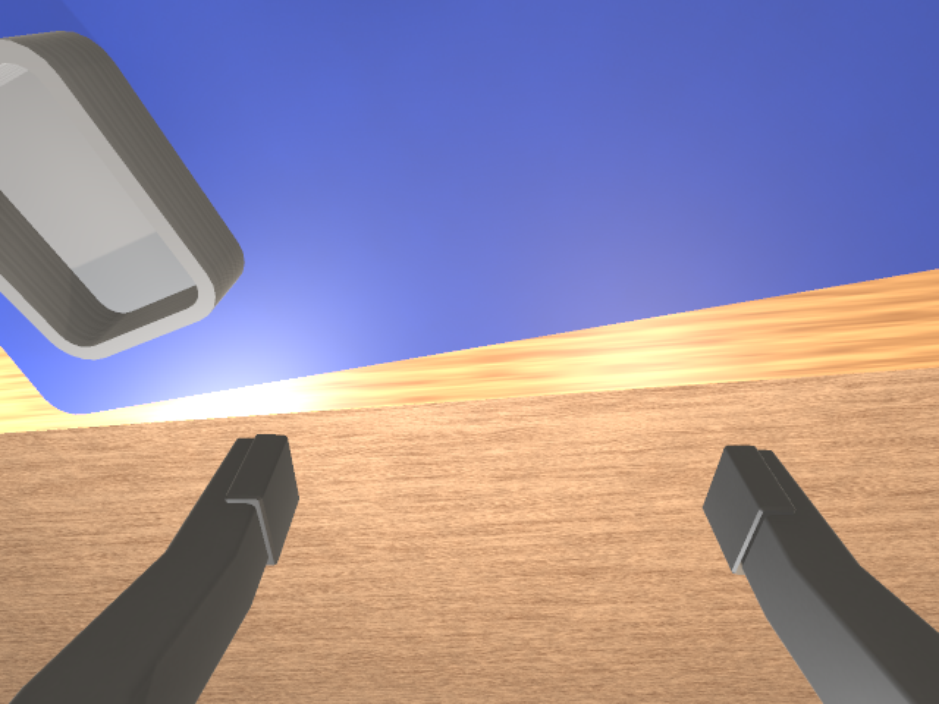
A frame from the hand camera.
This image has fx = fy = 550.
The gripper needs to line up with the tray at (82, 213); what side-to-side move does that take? Left 16.8 cm.
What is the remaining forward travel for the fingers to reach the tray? About 13.8 cm.
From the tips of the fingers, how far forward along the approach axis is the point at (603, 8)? About 13.3 cm.
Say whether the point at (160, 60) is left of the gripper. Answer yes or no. Yes.
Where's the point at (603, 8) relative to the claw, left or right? Right.
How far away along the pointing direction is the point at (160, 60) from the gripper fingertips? About 13.8 cm.
